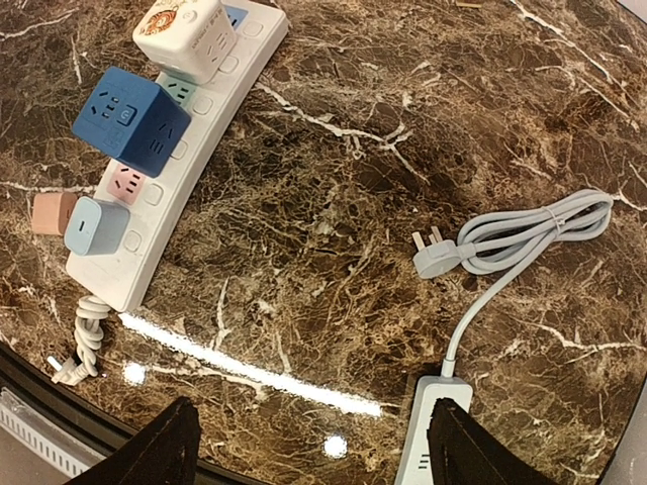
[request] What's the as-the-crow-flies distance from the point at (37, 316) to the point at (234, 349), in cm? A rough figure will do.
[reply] 23cm
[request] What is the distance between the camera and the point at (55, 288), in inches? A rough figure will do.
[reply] 11in
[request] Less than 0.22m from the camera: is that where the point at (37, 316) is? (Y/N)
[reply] N
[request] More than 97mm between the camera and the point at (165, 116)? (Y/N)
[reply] Y
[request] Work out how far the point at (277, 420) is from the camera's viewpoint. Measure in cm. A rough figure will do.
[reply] 28cm
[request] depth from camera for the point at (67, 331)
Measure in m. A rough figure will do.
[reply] 0.29m
